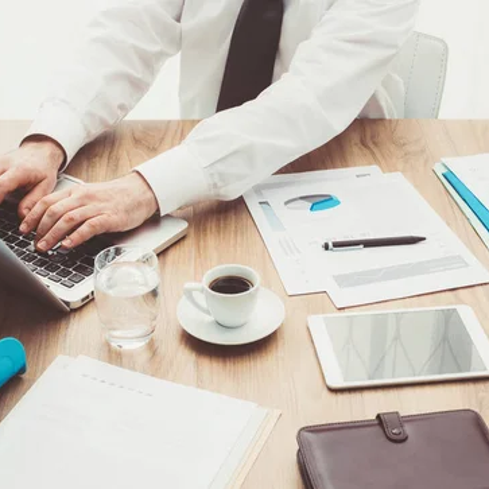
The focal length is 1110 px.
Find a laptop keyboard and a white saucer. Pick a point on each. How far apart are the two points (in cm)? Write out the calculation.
Laptop keyboard: pixel (50, 260), depth ≈ 139.8 cm
White saucer: pixel (235, 334), depth ≈ 128.9 cm
Offset across the image ≈ 25.1 cm
Depth offset = 139.8 - 128.9 = 10.9 cm
Distance = sqrt(offset across the image^2 + depth offset^2) = sqrt(25.1^2 + 10.9^2) = 27.4 cm
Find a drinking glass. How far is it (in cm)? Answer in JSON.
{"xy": [127, 295], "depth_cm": 128.1}
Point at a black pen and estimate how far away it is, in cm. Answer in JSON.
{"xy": [372, 243], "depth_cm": 145.9}
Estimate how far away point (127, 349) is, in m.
1.280
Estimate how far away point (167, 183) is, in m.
1.485
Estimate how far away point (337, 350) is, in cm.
128.5
